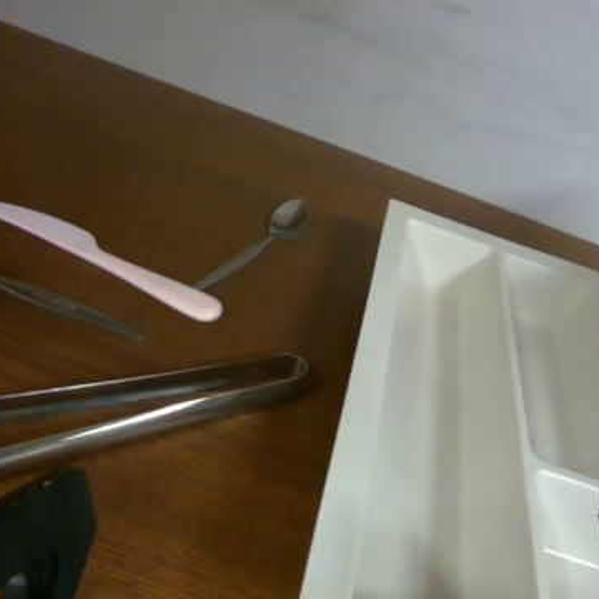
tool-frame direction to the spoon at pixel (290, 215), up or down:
Down.
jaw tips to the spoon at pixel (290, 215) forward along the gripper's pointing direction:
14.8 in.
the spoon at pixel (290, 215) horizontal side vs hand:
Left.
